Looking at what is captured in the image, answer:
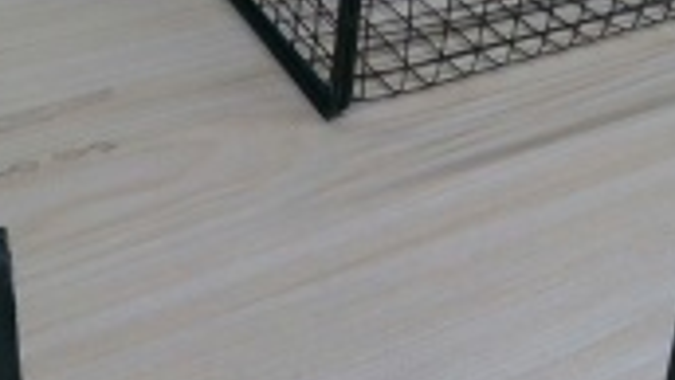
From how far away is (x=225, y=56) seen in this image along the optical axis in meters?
0.293

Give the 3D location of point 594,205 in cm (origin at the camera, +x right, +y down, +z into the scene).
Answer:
(7.1, 0.5, 24.4)

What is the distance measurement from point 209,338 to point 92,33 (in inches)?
5.78

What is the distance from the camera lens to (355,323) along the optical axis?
20.9cm

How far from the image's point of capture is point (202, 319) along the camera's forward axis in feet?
0.685

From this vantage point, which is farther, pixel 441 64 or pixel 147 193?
pixel 441 64

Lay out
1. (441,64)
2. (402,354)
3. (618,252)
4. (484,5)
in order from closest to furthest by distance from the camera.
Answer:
(402,354)
(618,252)
(441,64)
(484,5)

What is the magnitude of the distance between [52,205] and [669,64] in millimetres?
205

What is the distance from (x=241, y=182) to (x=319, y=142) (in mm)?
29

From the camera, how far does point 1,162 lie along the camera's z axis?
0.249m

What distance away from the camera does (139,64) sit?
0.945 feet

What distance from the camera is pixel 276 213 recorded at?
0.237 meters

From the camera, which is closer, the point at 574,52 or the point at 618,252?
the point at 618,252

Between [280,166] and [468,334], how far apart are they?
7.8 centimetres

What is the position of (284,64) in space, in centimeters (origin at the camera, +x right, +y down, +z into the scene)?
(-1.8, -4.2, 28.7)

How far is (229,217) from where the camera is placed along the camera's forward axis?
235 millimetres

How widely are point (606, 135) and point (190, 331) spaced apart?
14.1 cm

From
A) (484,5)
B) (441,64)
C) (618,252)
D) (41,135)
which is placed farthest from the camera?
(484,5)

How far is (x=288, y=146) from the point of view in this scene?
258 mm

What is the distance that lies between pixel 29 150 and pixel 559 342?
0.161 meters

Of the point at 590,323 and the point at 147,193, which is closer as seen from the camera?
the point at 590,323

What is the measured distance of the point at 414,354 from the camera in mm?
203

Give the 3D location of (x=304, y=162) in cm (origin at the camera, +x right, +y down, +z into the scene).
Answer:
(-1.1, -0.8, 25.3)
